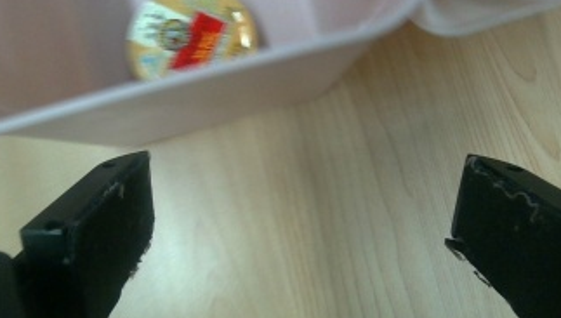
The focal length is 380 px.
Input: Find the difference in distance from the camera, the round gold-and-red tin at column 190, row 32 versus the point at column 464, row 216. Measure in centimetres. Reply in plain English.
Output: 11 cm behind.
Input: Can you tell how far the point at column 214, row 233 is from the camera in centimetres? Reply in plain English.
Output: Approximately 23 cm.
Input: What distance is there between the point at column 230, row 125 and the round gold-and-red tin at column 190, row 32 in centimetres? Reply in plain English.
Output: Around 6 cm.
Input: Could you estimate how far the point at column 329, row 124 is from the camera in centimetres? Reply in plain English.
Output: I'd say 23 cm.
Input: From this vantage point, how far off is the point at column 230, row 125 in centimetres? Reply in plain English.
Output: Roughly 23 cm.
Input: From where this photo was taken, how far away is the point at column 178, row 21 in centimetres? Reply in plain English.
Output: Roughly 20 cm from the viewpoint.
Input: Give an estimate of the distance between the point at column 214, row 233 and the point at column 178, row 21. Measure in centimetres. Reply in plain English.
Output: Close to 12 cm.
